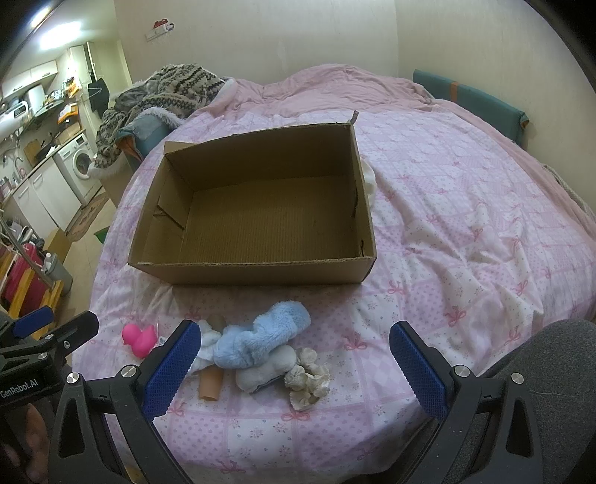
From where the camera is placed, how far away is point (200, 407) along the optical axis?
0.186 metres

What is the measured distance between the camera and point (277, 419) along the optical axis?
16.8 cm

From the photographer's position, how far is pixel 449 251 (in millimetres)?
293

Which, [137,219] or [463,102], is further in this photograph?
[463,102]

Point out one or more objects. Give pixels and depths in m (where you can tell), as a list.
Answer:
- teal headboard (476, 100)
- pink rubber duck (140, 338): 0.220 m
- empty cardboard box (256, 271): 0.226 m
- cream scrunchie (307, 377): 0.169 m
- fluffy blue cloth (260, 335): 0.181 m

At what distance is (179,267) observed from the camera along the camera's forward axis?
225 mm

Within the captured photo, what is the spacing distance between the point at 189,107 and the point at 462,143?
98.4cm

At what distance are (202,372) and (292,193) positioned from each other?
0.279 metres

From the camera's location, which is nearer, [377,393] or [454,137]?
[377,393]

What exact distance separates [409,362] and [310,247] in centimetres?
23.5

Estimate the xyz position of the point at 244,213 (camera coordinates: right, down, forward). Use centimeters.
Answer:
(-8.1, -7.1, 34.8)

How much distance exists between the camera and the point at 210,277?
0.859 feet

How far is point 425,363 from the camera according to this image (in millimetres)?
71

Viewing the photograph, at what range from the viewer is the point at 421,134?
0.592 m

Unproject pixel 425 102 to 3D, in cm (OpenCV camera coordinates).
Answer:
(70.3, -84.8, 88.1)

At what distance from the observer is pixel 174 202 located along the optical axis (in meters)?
0.327

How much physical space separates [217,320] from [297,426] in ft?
0.503

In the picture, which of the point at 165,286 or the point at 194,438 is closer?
the point at 194,438
